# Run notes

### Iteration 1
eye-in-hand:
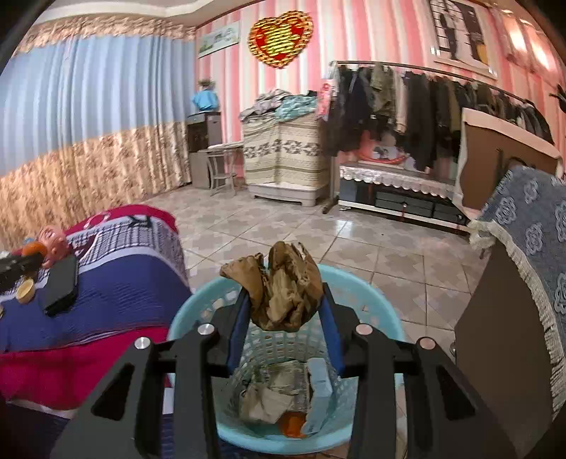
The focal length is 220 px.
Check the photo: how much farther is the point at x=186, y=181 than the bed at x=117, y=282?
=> ~2.58 m
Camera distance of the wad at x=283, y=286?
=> ~0.10 m
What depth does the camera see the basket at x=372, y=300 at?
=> ~0.25 m

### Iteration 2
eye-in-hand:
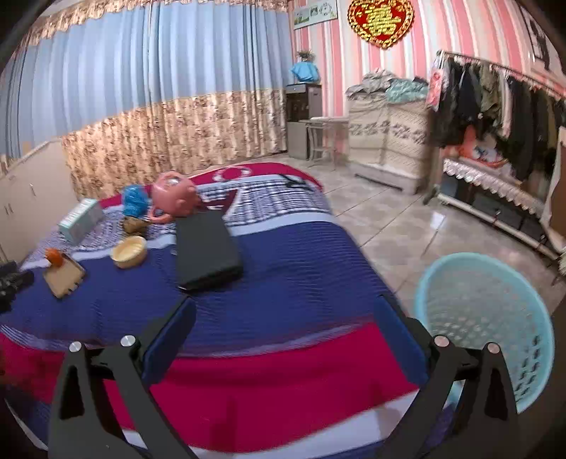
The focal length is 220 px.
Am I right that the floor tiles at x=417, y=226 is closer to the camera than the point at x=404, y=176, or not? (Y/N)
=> Y
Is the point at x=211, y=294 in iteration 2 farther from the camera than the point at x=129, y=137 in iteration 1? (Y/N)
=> N
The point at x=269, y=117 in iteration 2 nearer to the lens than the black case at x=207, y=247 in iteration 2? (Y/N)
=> N
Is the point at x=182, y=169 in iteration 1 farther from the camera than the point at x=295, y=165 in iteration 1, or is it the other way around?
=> the point at x=182, y=169 in iteration 1
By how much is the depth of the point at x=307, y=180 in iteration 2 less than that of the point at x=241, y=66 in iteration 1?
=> 1.59 m
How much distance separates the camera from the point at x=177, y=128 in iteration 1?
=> ~2.44 m
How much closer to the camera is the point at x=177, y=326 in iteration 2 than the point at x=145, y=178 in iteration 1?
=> 2.22 m
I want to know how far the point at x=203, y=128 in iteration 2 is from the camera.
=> ~2.21 m
